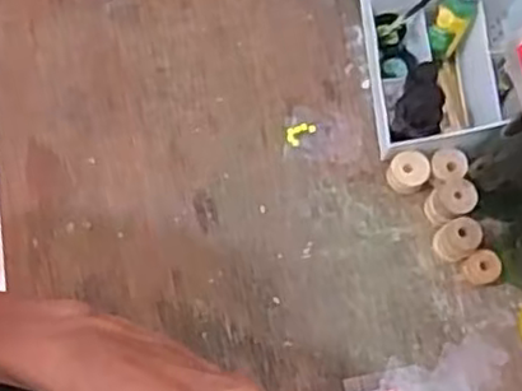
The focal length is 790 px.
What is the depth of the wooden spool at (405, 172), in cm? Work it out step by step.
Edge pixels: (385, 171), (431, 171)
True span: about 4.1 cm
Span in the image = 431 - 385 = 46 px
Depth = focal length * true span / span in the image = 790 * 4.1 / 46 = 70.4 cm
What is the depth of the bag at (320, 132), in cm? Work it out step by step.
Edge pixels: (283, 136), (360, 136)
True span: about 7.0 cm
Span in the image = 360 - 283 = 77 px
Depth = focal length * true span / span in the image = 790 * 7.0 / 77 = 71.8 cm
